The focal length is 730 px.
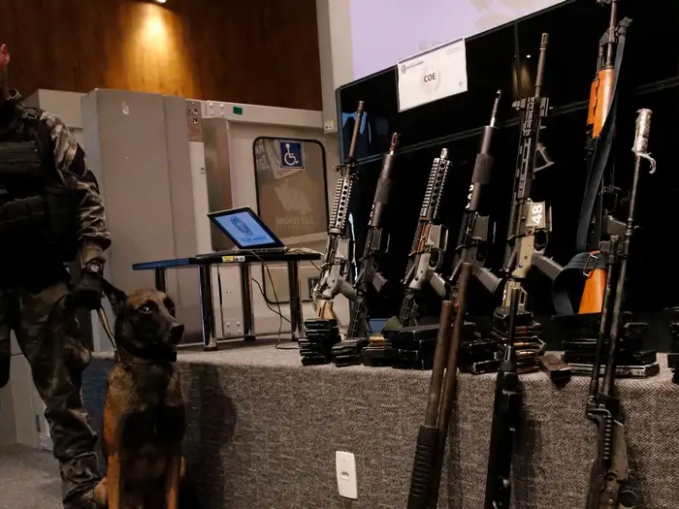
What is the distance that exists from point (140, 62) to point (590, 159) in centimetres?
384

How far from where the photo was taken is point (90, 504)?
8.73 ft

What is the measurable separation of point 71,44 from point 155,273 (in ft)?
7.84

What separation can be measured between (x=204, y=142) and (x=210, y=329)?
1.34m

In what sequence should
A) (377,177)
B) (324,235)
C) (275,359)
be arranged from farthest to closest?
(324,235) → (377,177) → (275,359)

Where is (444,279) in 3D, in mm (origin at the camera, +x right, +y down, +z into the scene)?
(400, 96, 2748)

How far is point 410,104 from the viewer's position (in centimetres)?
319

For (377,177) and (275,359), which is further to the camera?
(377,177)

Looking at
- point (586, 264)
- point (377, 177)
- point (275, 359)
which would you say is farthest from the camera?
point (377, 177)

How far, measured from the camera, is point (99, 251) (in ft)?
8.98

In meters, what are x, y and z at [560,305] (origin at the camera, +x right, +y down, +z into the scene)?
(0.78, 0.18, 2.52)

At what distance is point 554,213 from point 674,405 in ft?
4.51

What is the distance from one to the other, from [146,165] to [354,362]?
6.65 ft

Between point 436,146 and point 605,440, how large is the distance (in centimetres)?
198

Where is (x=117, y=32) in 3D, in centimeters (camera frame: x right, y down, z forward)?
(-154, -156, 529)

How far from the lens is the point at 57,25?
16.4 feet

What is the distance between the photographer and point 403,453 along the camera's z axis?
210cm

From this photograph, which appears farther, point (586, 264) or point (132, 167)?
point (132, 167)

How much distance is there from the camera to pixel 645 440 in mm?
1591

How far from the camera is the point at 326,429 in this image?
2.33m

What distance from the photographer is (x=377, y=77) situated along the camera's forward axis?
11.8 feet

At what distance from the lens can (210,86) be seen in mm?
5698
